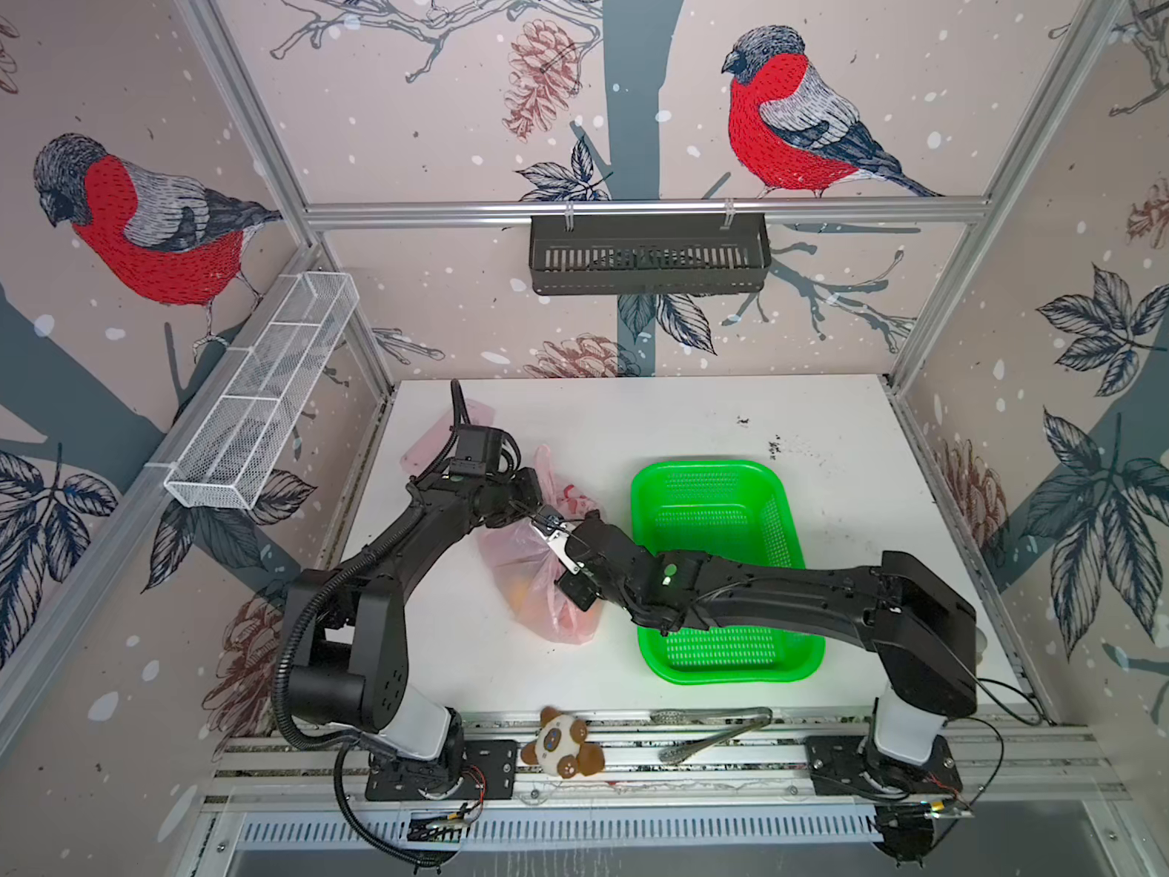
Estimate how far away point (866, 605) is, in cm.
46.9
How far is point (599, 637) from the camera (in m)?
0.86
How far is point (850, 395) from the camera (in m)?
1.23
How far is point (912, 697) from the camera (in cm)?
48.6
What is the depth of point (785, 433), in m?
1.16
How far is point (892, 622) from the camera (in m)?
0.45
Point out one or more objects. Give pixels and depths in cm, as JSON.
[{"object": "orange fruit in bag", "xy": [517, 597], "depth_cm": 85.9}, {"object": "white wire mesh shelf", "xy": [227, 462], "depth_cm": 71.4}, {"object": "panda plush toy", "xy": [561, 746], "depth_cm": 73.8}, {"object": "aluminium horizontal frame bar", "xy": [560, 209], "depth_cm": 94.0}, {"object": "metal tongs on rail", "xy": [676, 716], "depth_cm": 80.4}]
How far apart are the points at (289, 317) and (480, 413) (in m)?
0.42
